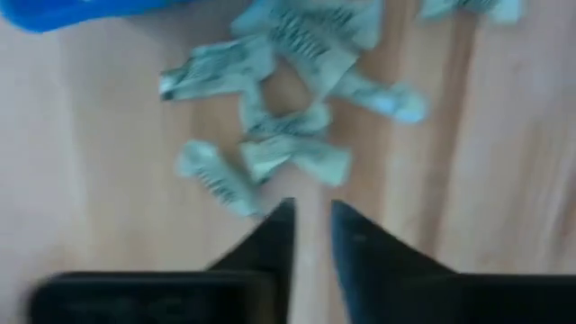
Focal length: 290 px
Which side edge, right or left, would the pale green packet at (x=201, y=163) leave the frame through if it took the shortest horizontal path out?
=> Left
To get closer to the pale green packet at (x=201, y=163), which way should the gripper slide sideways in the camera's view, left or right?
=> Left
